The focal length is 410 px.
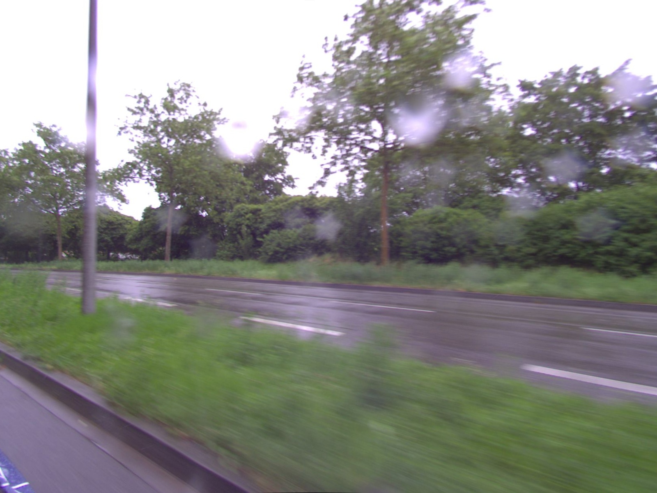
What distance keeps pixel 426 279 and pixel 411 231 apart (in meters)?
9.56

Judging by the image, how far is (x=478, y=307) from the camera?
12.2m

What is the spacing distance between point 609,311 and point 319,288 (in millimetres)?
8790

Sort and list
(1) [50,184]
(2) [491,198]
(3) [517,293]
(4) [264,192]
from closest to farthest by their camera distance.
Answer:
(3) [517,293], (2) [491,198], (1) [50,184], (4) [264,192]

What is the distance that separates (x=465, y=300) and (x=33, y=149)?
121ft

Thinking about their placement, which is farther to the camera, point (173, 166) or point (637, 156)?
point (637, 156)

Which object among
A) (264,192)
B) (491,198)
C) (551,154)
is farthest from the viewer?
(264,192)

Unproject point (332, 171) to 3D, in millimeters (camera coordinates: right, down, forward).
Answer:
(182, -3278, 18488)

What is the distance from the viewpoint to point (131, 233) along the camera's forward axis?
42470mm

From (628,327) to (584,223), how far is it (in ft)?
32.1

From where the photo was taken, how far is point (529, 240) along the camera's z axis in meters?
19.0

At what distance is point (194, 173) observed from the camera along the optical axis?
22.7 m

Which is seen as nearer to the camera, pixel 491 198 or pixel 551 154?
pixel 551 154

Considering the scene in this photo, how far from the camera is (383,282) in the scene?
14.5 m

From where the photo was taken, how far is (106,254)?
47.7 m

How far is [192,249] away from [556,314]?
35916 millimetres

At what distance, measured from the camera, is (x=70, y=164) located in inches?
1375

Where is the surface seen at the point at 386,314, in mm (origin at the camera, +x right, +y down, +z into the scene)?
(2046, 2351, 14631)

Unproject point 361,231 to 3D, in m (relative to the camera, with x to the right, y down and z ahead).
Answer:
(1.96, -0.92, 25.01)

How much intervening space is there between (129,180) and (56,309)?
19.8 m

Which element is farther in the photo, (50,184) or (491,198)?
(50,184)

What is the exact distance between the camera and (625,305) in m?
9.45

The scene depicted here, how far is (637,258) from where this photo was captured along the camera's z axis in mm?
16228
